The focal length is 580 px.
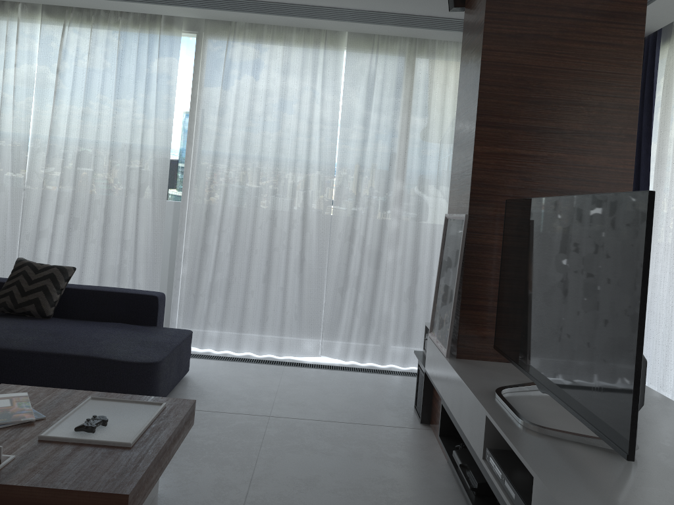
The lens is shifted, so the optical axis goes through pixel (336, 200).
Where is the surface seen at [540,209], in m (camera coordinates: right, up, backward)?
(0.80, -0.03, -2.28)

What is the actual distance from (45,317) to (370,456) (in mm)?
2236

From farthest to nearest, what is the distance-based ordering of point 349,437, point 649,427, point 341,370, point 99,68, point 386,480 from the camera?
1. point 99,68
2. point 341,370
3. point 349,437
4. point 386,480
5. point 649,427

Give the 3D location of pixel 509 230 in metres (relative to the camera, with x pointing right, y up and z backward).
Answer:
(0.79, -0.14, -2.65)

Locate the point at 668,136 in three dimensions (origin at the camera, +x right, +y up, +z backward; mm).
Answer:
(2170, 421, -3807)

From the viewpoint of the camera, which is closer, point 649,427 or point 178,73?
point 649,427

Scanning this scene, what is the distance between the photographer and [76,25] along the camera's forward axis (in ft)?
15.1

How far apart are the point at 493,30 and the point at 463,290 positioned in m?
1.28

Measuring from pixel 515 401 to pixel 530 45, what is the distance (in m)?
1.68

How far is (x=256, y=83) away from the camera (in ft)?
14.7

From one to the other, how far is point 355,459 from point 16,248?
325cm

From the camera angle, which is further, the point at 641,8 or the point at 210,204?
the point at 210,204

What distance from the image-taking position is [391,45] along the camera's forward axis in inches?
180

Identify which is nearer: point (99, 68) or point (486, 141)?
point (486, 141)

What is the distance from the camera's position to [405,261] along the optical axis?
454 cm

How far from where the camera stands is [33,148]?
178 inches

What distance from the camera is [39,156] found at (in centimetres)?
456

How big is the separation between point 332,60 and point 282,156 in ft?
2.76

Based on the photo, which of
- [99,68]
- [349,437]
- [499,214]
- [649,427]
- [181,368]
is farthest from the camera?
[99,68]

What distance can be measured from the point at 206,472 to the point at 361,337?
215 cm

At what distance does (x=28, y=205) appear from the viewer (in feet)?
14.9

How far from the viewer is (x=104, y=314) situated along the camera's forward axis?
388 cm

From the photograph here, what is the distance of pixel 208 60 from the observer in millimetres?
4518
